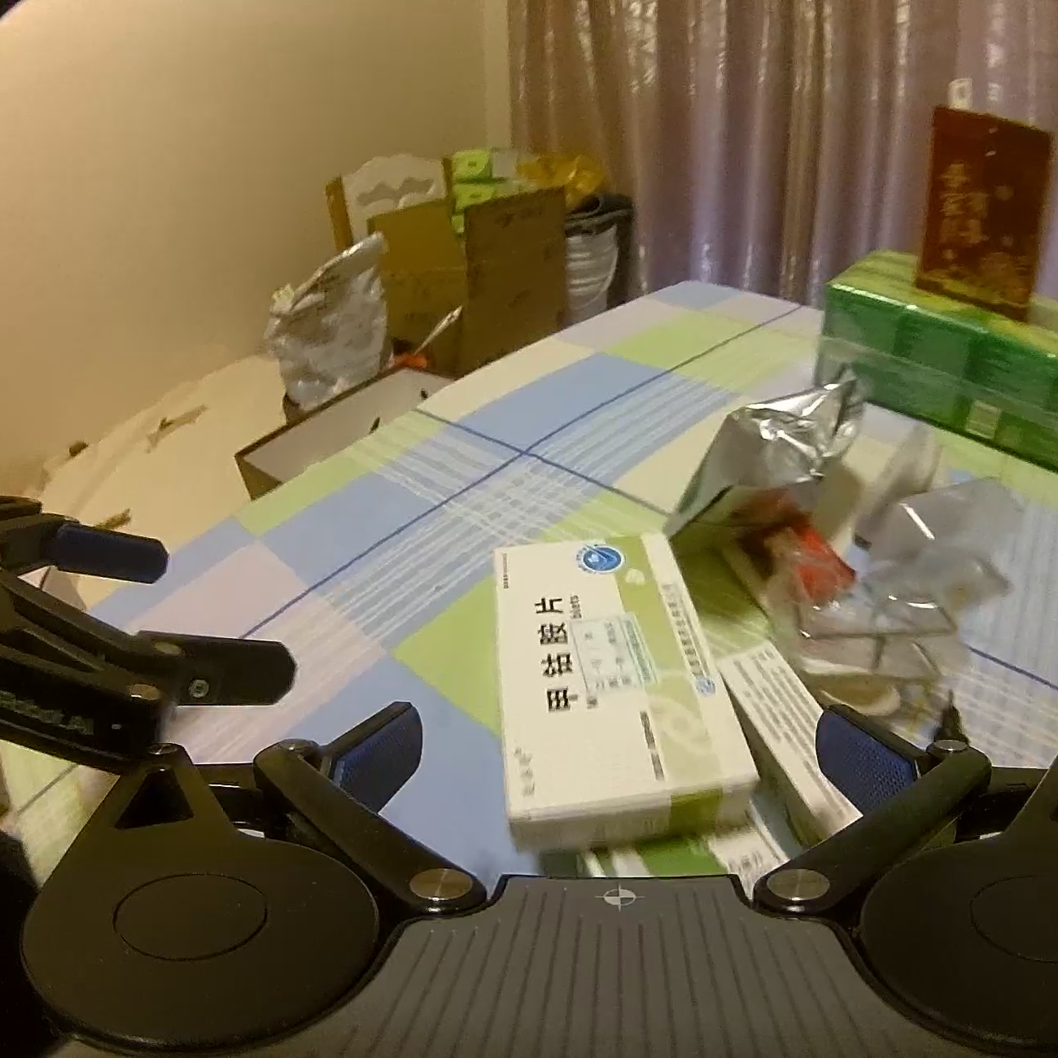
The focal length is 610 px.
Suppose the left side of the image were blacked out. Would the silver foil pouch be hidden? No.
Suppose someone pokes the silver foil pouch so it slides left in the picture; does it go away from the centre or toward the centre of the frame? Toward the centre.
